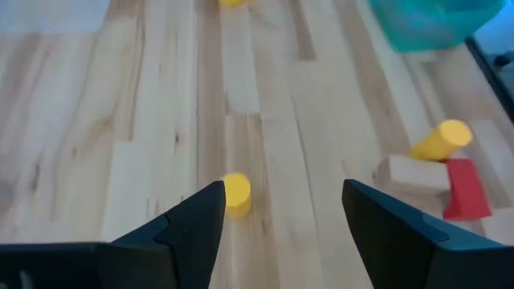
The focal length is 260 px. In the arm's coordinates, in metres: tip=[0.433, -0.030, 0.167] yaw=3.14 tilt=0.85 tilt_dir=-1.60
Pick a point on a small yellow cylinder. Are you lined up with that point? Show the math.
Small yellow cylinder: pixel (235, 193)
Where the gripper would land if lowered vertically: (266, 248)
Gap right in the image ≈ -0.028 m
Gap up in the image ≈ 0.036 m
Image right, in the arm's axes = (cos(yaw), sin(yaw)) = (cos(3.14), sin(3.14)) = (-1.000, 0.002)
Image up, in the arm's axes = (-sin(yaw), cos(yaw)) = (-0.002, -1.000)
Move = gap right × image right + gap up × image up = -0.028 × (-1.000, 0.002) + 0.036 × (-0.002, -1.000) = (0.028, -0.036) m
Goal = tip + move = (0.433, -0.030) + (0.028, -0.036) = (0.461, -0.066) m
Length of the move = √(0.028² + (-0.036)²) = 0.046 m
Lined up (within 0.02 m)? 0.046 ≥ 0.02, so no
